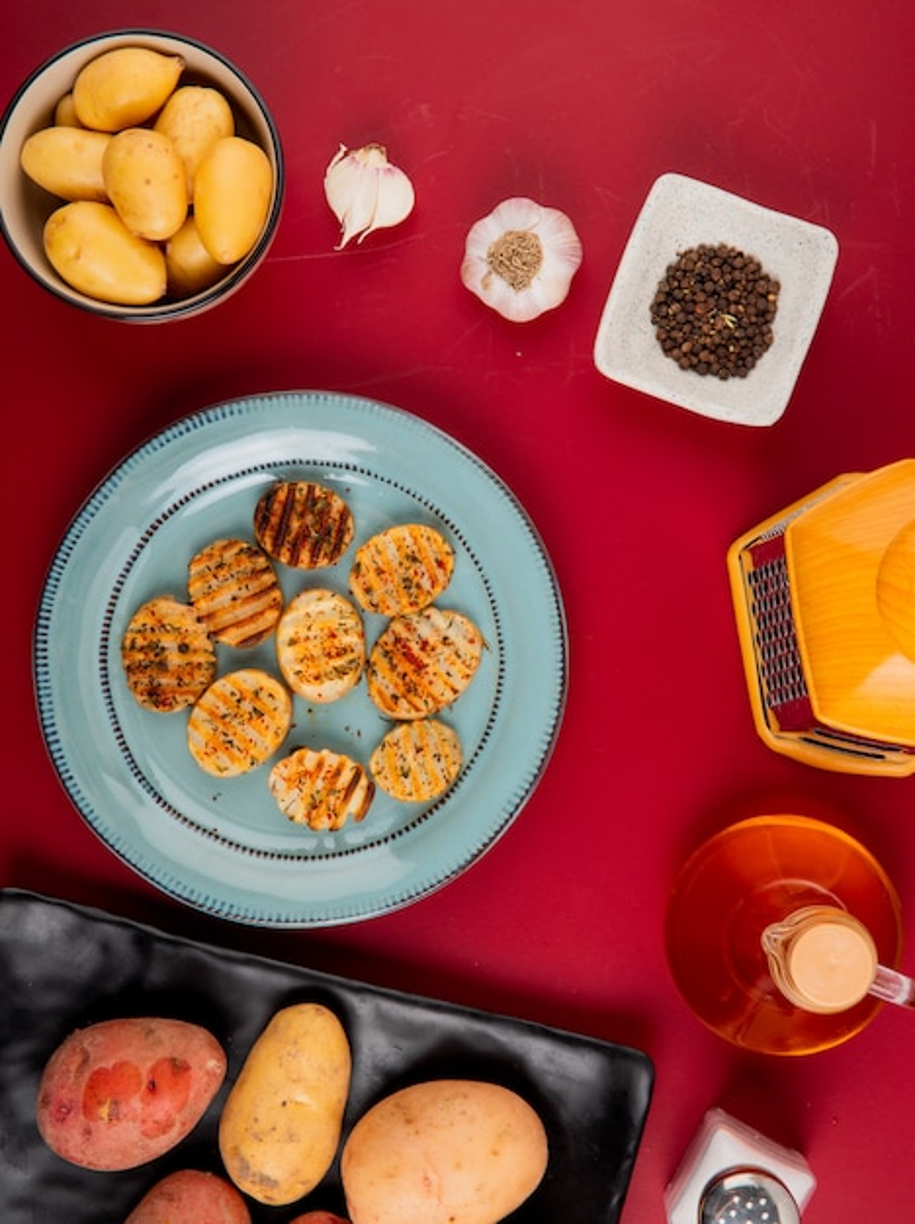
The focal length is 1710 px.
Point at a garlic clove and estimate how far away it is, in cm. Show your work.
Pixel: (521, 259)
Edges: (493, 307), (552, 210)
Span in pixels = √((552 − 493)² + (307 − 210)²) = 114 px
Real span ≈ 5.5 cm
Distance from the camera = focal length × real span / span in pixels = 1710 × 5.5 / 114 = 82.5 cm
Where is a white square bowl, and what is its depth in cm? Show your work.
Pixel: (747, 233)
Edges: (669, 401), (757, 204)
Span in pixels = √((757 − 669)² + (401 − 204)²) = 216 px
Real span ≈ 10.3 cm
Distance from the camera = focal length × real span / span in pixels = 1710 × 10.3 / 216 = 81.5 cm
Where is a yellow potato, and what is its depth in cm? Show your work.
Pixel: (288, 1105)
Edges: (259, 1201), (317, 1004)
Span in pixels = √((317 − 259)² + (1201 − 1004)²) = 205 px
Real span ≈ 9.7 cm
Distance from the camera = focal length × real span / span in pixels = 1710 × 9.7 / 205 = 80.9 cm
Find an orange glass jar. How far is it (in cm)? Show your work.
Pixel: (757, 902)
Edges: (722, 1035), (820, 822)
Span in pixels = √((820 − 722)² + (1035 − 822)²) = 234 px
Real span ≈ 11.1 cm
Distance from the camera = focal length × real span / span in pixels = 1710 × 11.1 / 234 = 81.1 cm
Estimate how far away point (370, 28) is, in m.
0.84
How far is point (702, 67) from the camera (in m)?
0.85
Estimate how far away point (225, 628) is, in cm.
81.9
